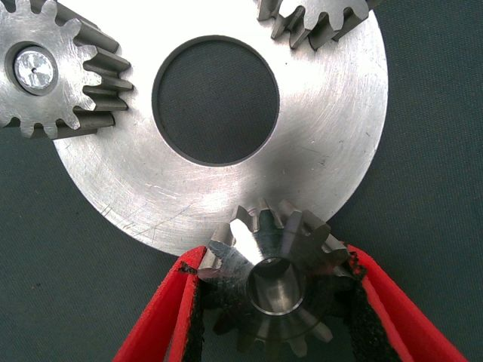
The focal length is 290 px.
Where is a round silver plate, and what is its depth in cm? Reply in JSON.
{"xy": [168, 200], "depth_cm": 12.5}
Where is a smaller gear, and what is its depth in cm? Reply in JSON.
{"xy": [247, 267], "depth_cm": 7.5}
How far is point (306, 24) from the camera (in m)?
0.086
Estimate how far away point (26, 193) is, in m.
0.130
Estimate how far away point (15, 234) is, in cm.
13.4
